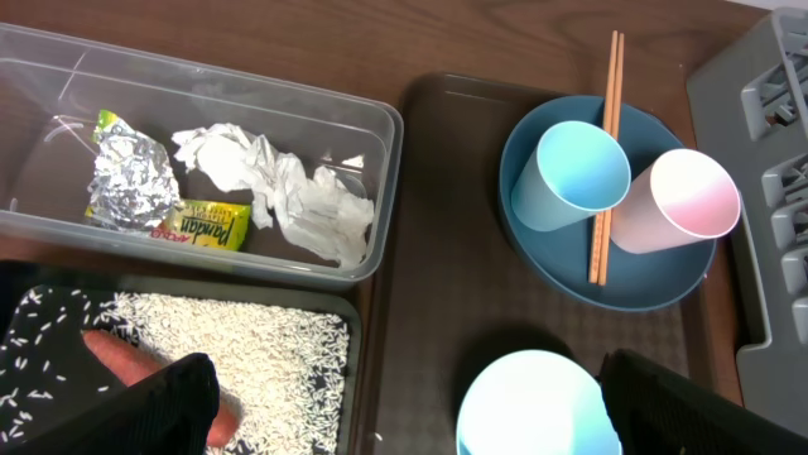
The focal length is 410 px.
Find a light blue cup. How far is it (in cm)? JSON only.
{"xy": [573, 182], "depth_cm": 36.4}
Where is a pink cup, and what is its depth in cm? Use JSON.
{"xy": [658, 220], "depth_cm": 31.8}
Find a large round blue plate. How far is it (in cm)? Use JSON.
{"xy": [654, 277], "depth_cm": 36.4}
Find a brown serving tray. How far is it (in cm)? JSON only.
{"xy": [467, 309], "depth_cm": 35.2}
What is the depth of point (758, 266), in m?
0.367
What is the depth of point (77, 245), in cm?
32.7
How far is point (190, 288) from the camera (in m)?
0.322
